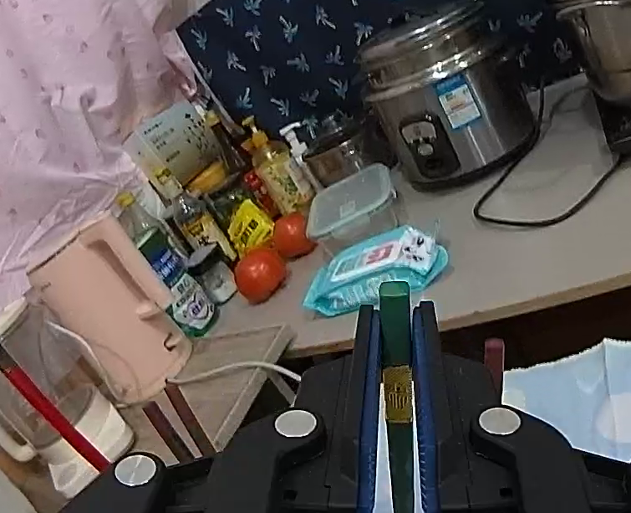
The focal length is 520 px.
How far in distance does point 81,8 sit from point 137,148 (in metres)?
0.33

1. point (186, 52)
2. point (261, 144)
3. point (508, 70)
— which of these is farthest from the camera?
point (186, 52)

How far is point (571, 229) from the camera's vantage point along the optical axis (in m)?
0.54

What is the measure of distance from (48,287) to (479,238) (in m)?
0.58

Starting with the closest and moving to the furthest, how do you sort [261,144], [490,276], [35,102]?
[490,276] < [35,102] < [261,144]

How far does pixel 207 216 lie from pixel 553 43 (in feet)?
2.48

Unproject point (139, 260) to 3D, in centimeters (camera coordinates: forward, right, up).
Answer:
(65.2, -23.1, -1.0)

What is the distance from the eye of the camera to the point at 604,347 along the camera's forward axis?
0.41 metres

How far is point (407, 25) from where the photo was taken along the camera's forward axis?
724 mm

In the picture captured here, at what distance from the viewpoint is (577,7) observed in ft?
1.70

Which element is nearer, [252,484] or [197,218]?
[252,484]

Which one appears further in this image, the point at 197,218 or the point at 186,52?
the point at 186,52

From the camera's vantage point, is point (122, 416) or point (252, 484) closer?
point (252, 484)

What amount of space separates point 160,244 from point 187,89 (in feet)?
1.80

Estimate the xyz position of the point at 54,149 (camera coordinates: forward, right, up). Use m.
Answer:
(0.866, -0.493, 0.181)

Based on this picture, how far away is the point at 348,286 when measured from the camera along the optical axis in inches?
25.75

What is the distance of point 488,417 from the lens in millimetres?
77

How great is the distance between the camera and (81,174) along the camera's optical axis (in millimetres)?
914

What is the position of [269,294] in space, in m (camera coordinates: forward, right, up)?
(0.829, -0.074, -0.061)

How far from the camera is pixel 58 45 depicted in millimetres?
902

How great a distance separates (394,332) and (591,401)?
0.34 meters

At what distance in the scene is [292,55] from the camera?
3.587 feet

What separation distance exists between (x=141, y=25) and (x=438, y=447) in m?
1.16
